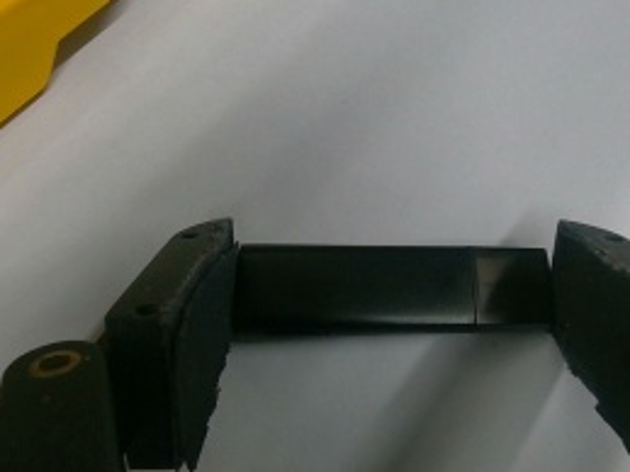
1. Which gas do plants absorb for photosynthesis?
Carbon dioxide
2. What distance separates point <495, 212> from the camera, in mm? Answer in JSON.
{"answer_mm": 117}
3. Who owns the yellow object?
Can't tell from the photo.
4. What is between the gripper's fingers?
A dark, glossy rectangular object is between the gripper's two fingers.
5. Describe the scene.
Two black gripper fingers are on either side of a dark, glossy rectangular object over a pale, plain surface. Part of something yellow shows in the top left corner, and soft shadows fall across the surface.
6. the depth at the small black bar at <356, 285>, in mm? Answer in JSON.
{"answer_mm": 89}
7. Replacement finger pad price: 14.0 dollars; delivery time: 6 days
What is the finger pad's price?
The replacement finger pad costs 14.0 dollars.
